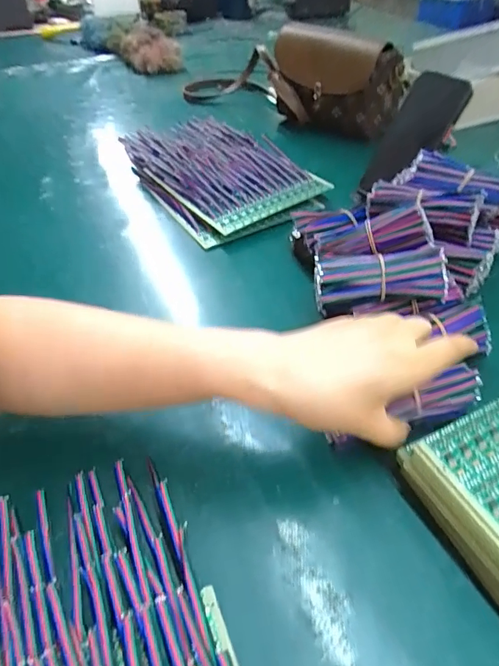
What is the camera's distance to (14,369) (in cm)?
29.0

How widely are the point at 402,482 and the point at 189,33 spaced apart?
4.375 ft

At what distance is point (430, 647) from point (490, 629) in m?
0.035

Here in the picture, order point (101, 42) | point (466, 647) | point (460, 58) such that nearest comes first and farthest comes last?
point (466, 647) → point (460, 58) → point (101, 42)

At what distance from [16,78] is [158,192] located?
67.2 cm

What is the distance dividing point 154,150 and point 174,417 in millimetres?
424

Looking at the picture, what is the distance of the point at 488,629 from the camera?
0.794 ft

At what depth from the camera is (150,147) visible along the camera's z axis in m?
0.629

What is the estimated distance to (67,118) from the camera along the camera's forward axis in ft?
2.663

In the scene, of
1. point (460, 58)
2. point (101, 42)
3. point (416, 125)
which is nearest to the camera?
point (416, 125)

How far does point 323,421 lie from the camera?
275 millimetres

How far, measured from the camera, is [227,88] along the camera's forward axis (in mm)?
855

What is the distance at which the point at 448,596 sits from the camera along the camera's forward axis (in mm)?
255

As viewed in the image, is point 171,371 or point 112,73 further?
point 112,73

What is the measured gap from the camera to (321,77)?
709 mm

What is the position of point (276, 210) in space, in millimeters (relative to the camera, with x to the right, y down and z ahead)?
(32, -145, 541)

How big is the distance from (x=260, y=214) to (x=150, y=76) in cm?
65.7

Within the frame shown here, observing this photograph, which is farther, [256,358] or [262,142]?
[262,142]

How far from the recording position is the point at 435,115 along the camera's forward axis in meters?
0.513

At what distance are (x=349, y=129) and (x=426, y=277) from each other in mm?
447

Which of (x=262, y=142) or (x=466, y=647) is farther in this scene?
(x=262, y=142)

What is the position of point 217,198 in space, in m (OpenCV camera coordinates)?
(-0.039, -0.165, 0.558)

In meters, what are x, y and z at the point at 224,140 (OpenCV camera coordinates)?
(-0.036, -0.272, 0.645)
